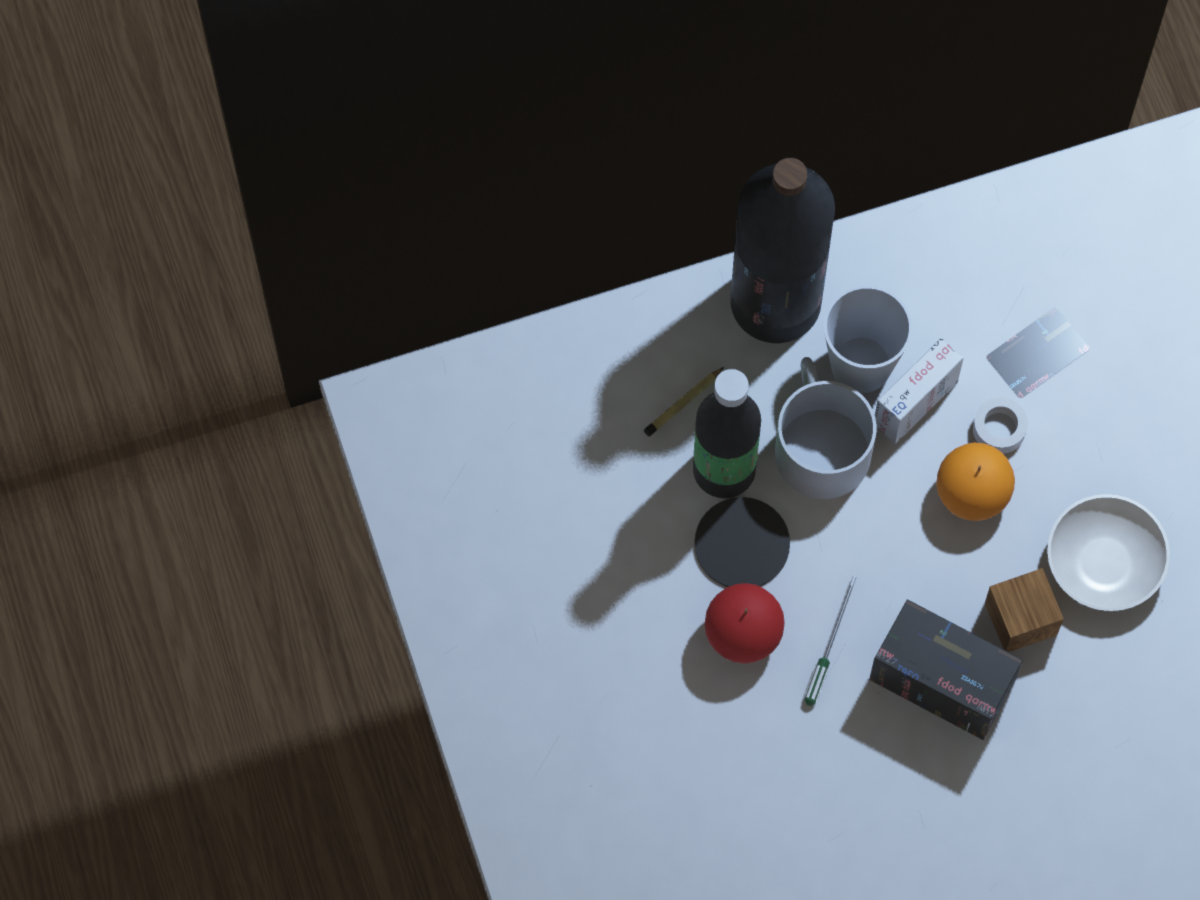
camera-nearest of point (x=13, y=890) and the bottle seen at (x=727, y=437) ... bottle seen at (x=727, y=437)
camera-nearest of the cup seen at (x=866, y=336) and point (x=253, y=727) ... cup seen at (x=866, y=336)
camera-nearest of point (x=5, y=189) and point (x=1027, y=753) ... point (x=1027, y=753)
